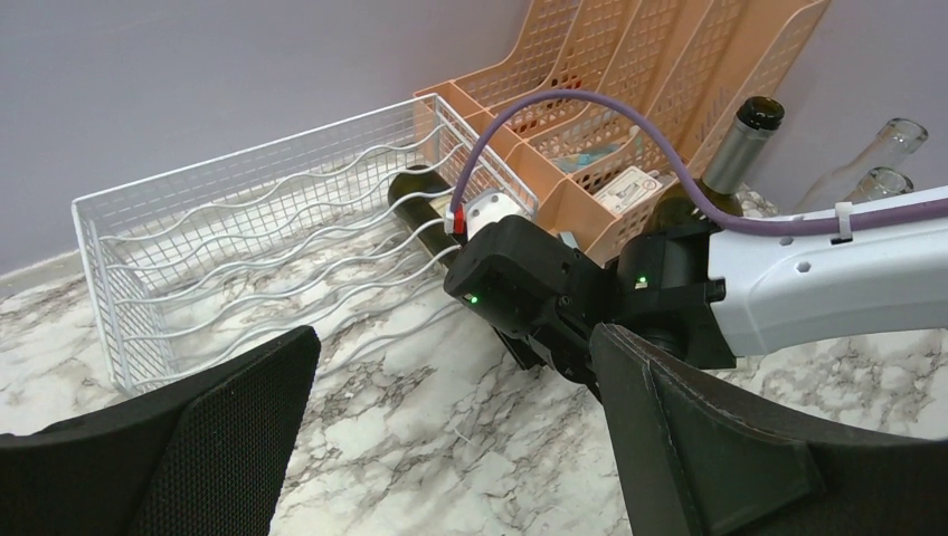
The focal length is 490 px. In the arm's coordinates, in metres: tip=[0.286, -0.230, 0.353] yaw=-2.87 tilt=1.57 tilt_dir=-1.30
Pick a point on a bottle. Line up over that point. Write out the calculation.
Bottle: at (900, 139)
Spot straight below the gripper: below the image
Gap right in the image ≈ 0.354 m
Gap up in the image ≈ 0.247 m
Image right, in the arm's axes = (cos(yaw), sin(yaw)) = (cos(-2.87), sin(-2.87)) = (-0.963, -0.268)
Image up, in the arm's axes = (-sin(yaw), cos(yaw)) = (0.268, -0.963)
Move = gap right × image right + gap up × image up = 0.354 × (-0.963, -0.268) + 0.247 × (0.268, -0.963) = (-0.275, -0.333) m
Goal = tip + move = (0.286, -0.230) + (-0.275, -0.333) = (0.011, -0.563) m
Length of the move = √((-0.275)² + (-0.333)²) = 0.432 m
Already lined up (within 0.02 m)? 0.432 ≥ 0.02, so no
